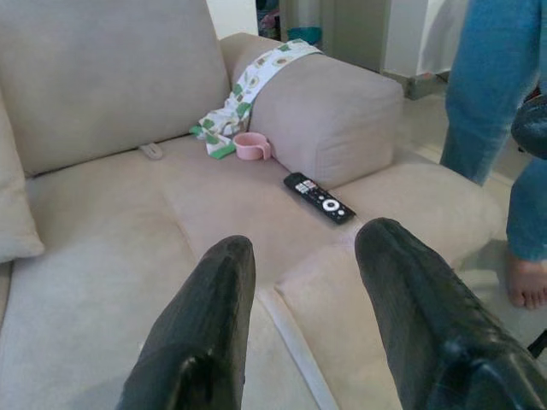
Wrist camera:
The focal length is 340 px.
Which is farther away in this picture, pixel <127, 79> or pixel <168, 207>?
pixel <127, 79>
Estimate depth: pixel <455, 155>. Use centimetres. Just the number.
103.3
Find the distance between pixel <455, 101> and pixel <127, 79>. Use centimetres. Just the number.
86.3
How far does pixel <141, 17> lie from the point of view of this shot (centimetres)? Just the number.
84.8
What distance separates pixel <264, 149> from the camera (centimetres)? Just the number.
78.4
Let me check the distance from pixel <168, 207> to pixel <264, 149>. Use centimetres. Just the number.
24.9
